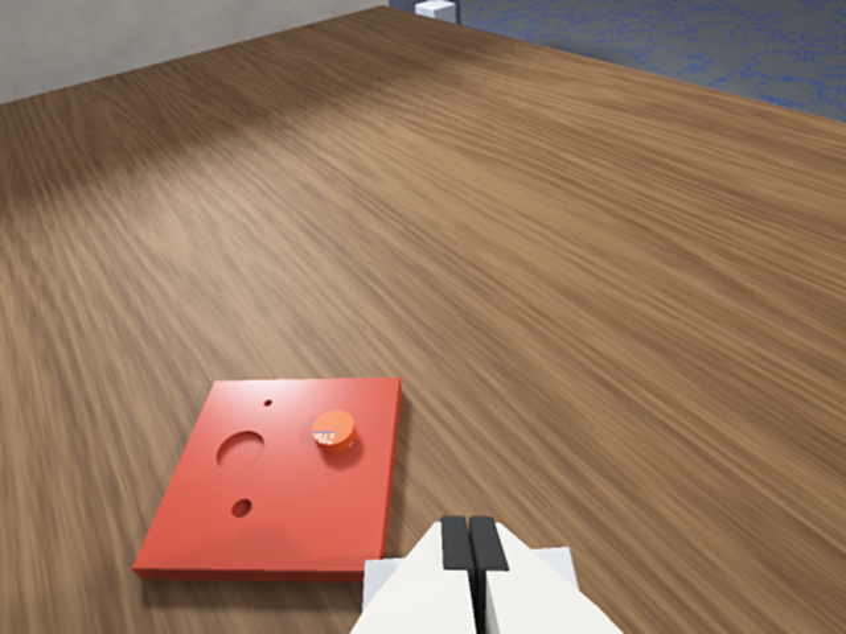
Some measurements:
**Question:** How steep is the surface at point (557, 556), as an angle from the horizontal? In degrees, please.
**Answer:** ~1 degree

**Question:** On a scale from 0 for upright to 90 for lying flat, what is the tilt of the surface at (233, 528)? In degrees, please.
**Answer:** ~90 degrees

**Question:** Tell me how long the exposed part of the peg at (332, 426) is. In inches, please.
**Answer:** ~0.3in

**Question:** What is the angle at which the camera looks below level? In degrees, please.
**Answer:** ~42 degrees

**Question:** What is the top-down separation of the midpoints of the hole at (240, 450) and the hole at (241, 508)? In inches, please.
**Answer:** ~1.1in

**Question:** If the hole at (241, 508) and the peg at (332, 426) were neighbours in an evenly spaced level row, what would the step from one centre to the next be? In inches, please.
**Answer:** ~1.9in

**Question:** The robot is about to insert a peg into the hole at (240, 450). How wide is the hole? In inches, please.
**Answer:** ~0.8in

